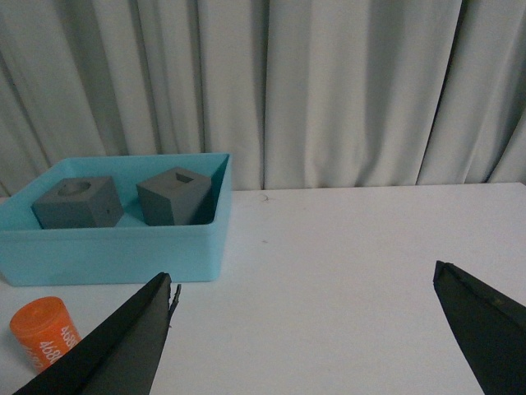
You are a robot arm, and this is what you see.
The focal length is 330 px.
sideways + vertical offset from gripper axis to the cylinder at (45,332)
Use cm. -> Left 22 cm and down 19 cm.
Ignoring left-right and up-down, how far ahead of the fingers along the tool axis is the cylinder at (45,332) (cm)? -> 13 cm.
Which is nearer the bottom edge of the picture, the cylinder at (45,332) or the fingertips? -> The cylinder at (45,332).
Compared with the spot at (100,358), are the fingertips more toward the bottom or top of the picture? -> Top.
